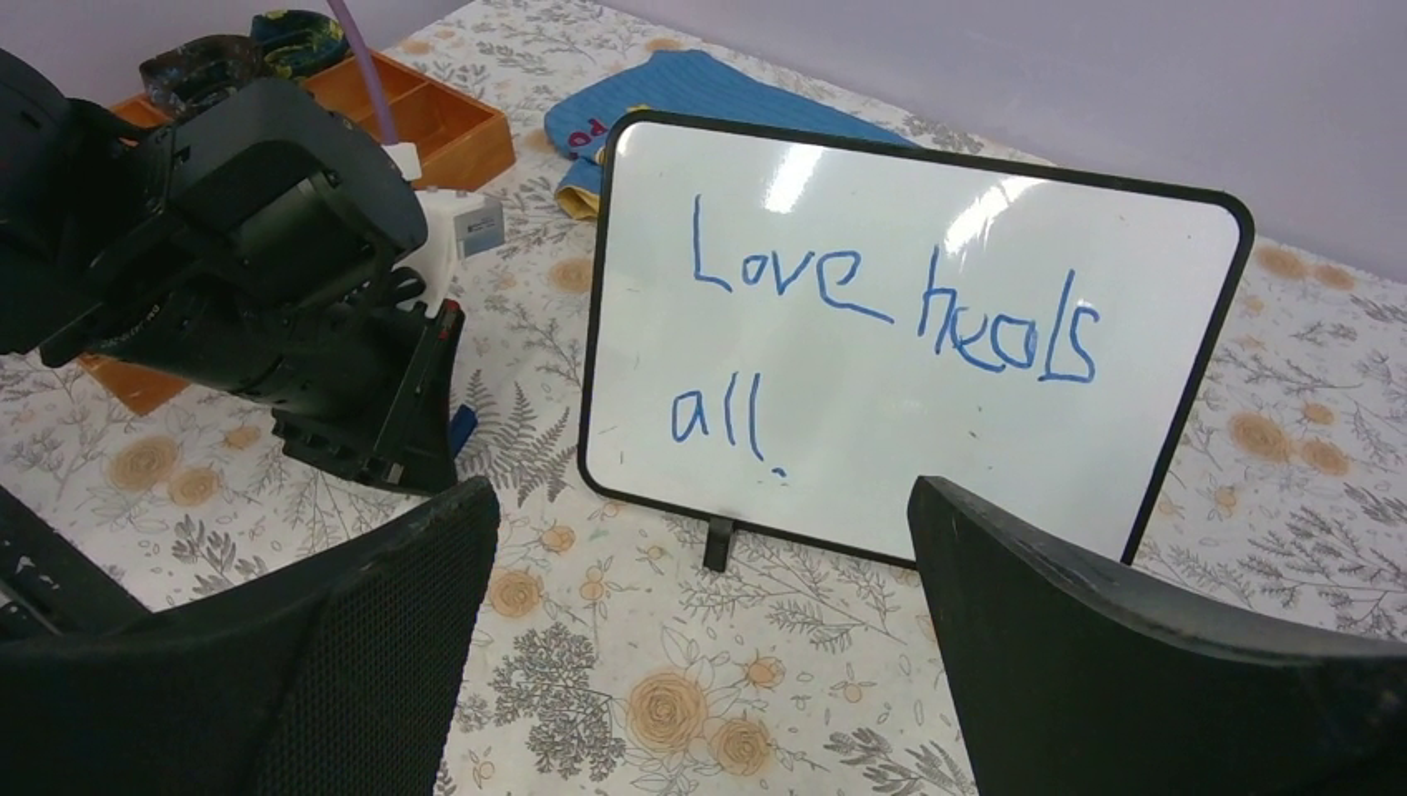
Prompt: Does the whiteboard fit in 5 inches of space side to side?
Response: no

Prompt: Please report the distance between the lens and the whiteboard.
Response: roughly 13.8 inches

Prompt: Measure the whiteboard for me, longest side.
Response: roughly 11.6 inches

